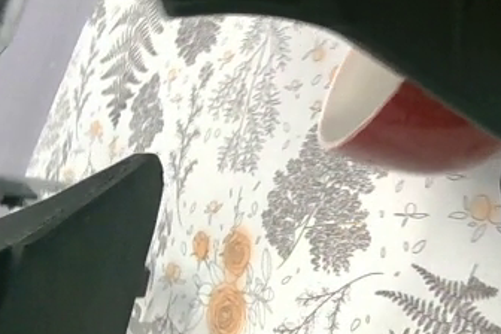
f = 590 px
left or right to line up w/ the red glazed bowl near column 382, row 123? right
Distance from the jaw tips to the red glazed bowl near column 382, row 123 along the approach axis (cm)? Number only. 3.7
